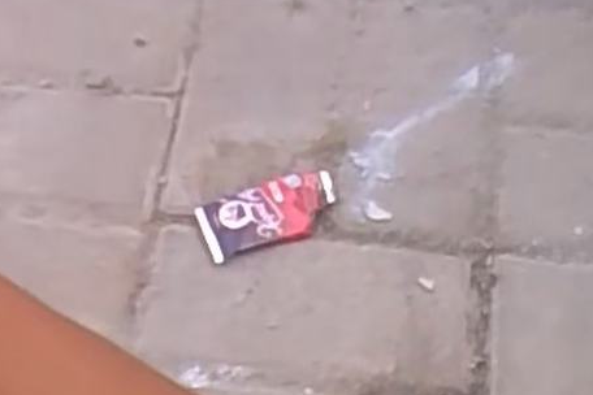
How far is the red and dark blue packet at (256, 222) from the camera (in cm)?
65.8
